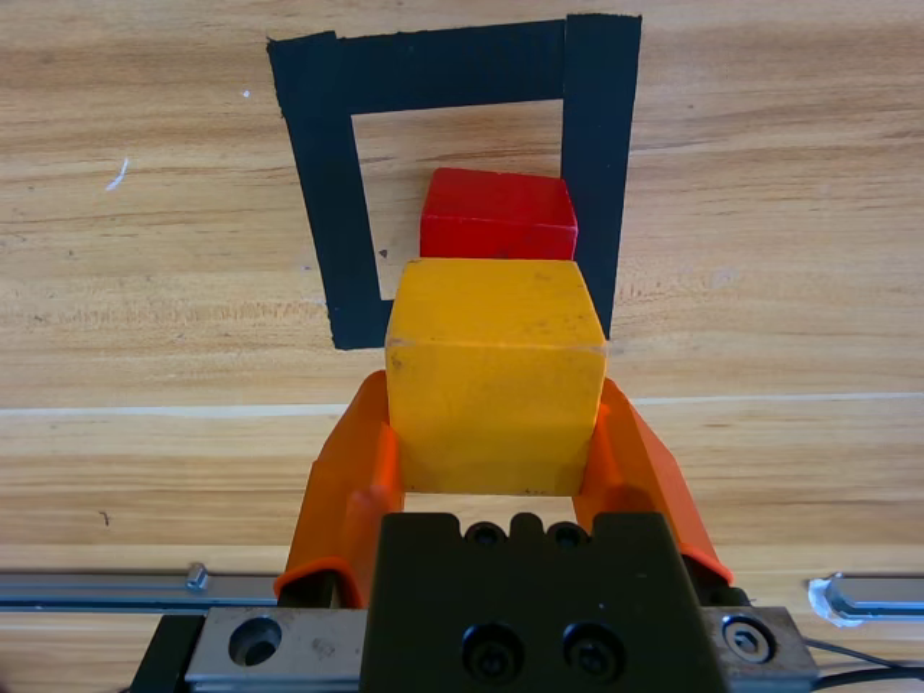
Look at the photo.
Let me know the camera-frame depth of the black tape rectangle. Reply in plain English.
It's roughly 0.19 m from the lens.
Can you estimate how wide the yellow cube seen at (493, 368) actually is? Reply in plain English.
About 0.04 m, judging by the image.
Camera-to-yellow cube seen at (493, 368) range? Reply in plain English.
0.11 m, roughly.
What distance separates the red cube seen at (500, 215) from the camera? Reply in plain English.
Roughly 0.14 m from the viewpoint.
